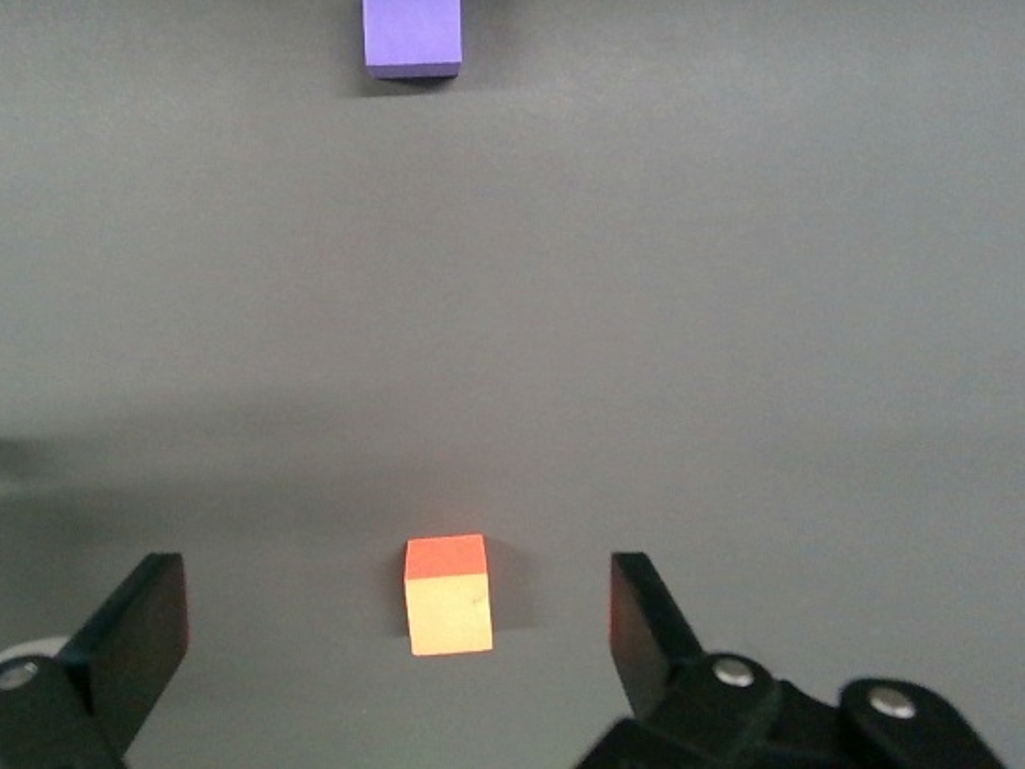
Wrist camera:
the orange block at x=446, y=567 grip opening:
6.0 centimeters
